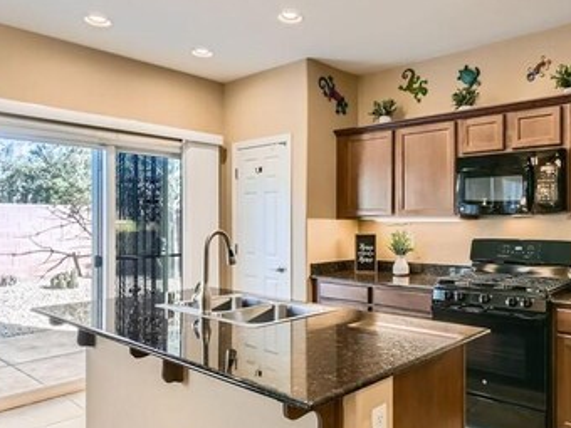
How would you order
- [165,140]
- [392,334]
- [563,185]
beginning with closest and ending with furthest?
1. [392,334]
2. [563,185]
3. [165,140]

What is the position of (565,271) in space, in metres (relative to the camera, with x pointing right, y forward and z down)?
(2.02, 3.20, 0.41)

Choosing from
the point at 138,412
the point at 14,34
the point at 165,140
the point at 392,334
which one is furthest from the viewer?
the point at 165,140

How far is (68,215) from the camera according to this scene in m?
4.30

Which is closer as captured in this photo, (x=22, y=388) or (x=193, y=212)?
(x=22, y=388)

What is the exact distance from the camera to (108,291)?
14.6ft

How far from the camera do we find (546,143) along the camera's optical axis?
10.2 ft

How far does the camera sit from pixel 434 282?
3640 millimetres

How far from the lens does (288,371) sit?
1.55 m

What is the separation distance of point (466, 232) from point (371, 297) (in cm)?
98

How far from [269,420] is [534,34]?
3.35 m

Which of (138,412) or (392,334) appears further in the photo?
(138,412)

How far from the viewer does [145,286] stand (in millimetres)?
4698

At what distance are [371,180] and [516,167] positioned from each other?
4.38 feet

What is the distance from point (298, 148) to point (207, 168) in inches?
43.7

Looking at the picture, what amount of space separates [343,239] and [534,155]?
2.00 metres

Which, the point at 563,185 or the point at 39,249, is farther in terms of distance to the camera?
the point at 39,249

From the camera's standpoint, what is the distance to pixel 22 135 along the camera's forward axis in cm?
400

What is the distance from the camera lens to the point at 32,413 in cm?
383

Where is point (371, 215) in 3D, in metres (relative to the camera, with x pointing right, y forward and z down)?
(0.80, 4.28, 0.02)

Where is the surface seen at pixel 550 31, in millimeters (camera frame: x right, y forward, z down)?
(2001, 3363, -1385)

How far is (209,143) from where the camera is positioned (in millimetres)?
4977

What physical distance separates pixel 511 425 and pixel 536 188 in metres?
1.59
